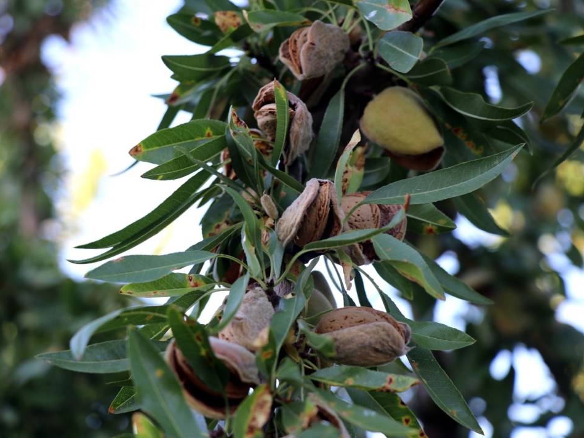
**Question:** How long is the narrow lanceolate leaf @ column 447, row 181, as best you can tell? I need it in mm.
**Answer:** 73

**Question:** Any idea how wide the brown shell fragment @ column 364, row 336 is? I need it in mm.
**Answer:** 24

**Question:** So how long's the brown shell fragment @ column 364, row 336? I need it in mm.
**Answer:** 38

